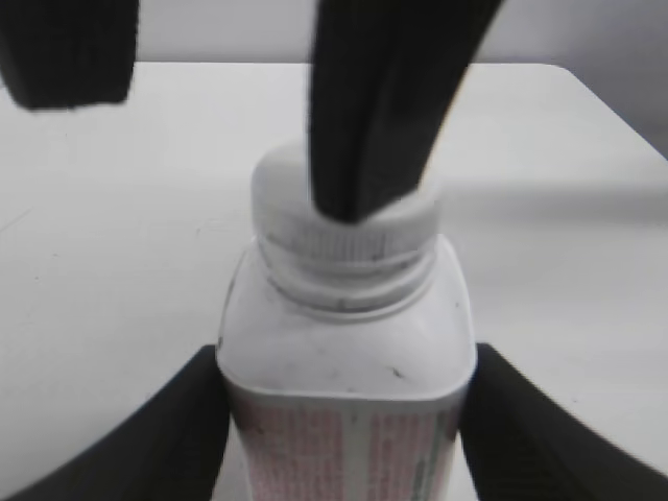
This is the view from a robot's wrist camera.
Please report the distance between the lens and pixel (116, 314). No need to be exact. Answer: 0.25 m
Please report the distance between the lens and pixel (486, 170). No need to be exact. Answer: 0.37 m
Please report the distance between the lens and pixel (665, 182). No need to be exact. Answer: 0.36 m
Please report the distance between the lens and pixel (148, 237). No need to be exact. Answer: 0.31 m
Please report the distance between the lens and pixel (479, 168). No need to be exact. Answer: 0.38 m
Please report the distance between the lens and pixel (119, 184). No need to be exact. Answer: 0.36 m
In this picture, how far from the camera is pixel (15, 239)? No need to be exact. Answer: 0.31 m
